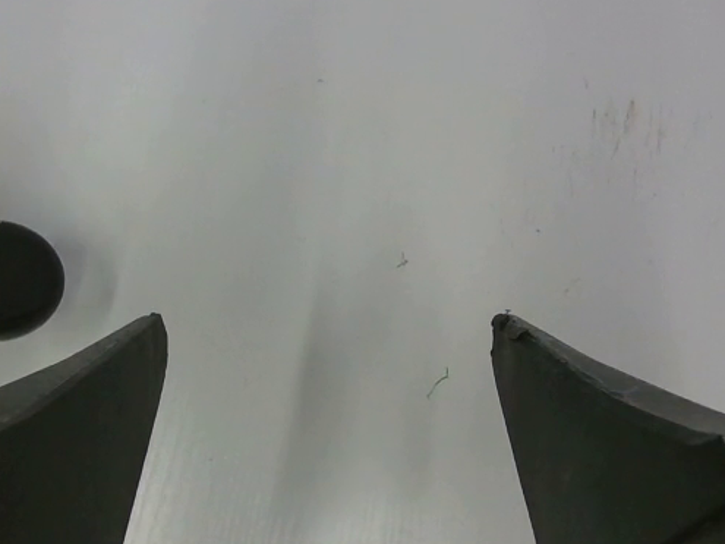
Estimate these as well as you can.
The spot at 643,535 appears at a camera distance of eighty millimetres.
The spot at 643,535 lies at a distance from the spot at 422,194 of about two hundred twenty-one millimetres.
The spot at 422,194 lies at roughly two hundred eighty-eight millimetres from the camera.
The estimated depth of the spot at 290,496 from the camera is two hundred forty-four millimetres.
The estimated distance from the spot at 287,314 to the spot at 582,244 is one hundred fifty millimetres.
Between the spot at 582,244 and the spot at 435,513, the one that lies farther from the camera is the spot at 582,244.
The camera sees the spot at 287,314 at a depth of two hundred sixty-five millimetres.
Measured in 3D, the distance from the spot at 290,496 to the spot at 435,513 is sixty-three millimetres.
